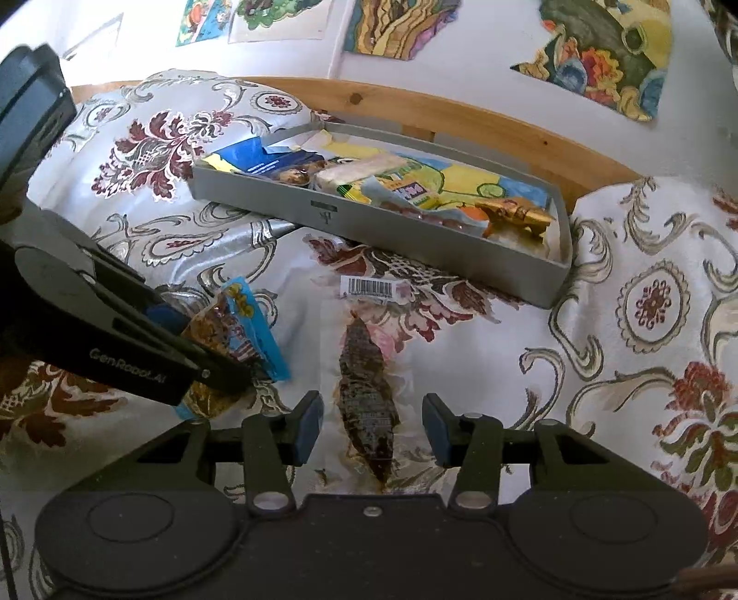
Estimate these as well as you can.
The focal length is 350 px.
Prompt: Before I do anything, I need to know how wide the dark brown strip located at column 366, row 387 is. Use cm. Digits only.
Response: 2.3

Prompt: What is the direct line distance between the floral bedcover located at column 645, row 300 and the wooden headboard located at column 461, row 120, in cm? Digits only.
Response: 34.8

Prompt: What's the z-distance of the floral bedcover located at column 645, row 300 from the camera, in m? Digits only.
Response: 0.186

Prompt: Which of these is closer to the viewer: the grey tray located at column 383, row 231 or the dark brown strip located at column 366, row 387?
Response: dark brown strip

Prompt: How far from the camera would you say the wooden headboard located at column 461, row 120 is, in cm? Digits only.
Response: 40.7

